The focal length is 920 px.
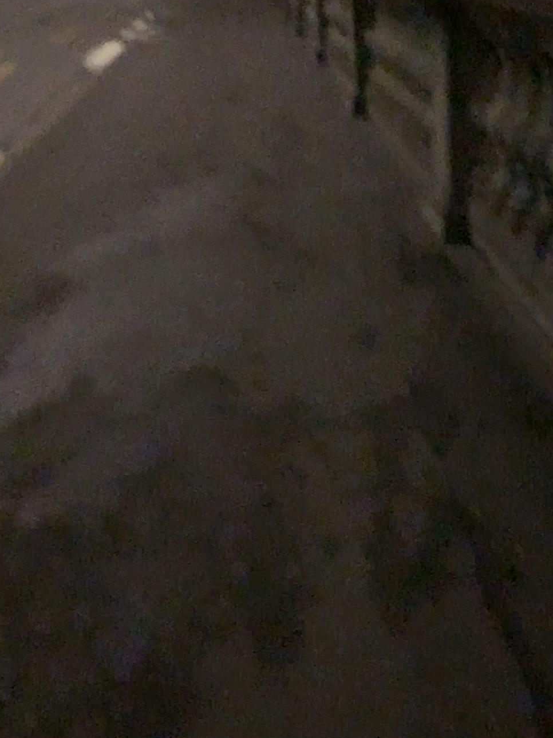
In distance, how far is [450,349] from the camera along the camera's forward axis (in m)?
2.86

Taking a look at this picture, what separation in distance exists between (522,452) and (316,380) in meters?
0.72

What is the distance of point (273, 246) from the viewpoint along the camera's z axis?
3996 mm

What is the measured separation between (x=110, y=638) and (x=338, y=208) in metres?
2.92

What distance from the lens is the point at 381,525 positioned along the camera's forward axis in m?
2.10

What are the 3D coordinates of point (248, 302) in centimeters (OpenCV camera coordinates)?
(-11, -25, 344)

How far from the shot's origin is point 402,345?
116 inches

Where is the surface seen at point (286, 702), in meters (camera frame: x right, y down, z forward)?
(0.02, 0.59, 1.67)

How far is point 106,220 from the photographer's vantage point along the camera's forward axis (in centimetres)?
462

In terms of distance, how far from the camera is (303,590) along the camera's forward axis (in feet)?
6.37

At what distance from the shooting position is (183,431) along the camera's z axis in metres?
2.60

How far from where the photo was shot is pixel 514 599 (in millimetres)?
1839

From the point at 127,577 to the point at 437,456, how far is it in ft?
2.67

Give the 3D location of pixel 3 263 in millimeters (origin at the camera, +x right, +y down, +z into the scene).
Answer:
(-1222, -473, 4168)

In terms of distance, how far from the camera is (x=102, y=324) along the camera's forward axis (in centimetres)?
339
